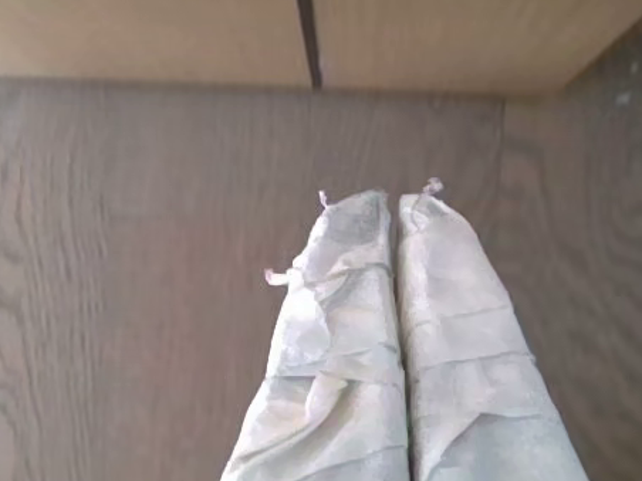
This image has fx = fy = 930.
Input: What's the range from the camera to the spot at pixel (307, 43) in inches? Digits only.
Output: 19.9
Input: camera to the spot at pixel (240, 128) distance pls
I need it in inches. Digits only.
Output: 25.4
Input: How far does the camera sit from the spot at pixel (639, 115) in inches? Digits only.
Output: 25.3
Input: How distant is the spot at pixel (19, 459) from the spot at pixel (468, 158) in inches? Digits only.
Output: 14.8
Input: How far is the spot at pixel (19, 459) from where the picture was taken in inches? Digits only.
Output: 24.9
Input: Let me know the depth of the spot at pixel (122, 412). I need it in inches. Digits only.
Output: 24.9
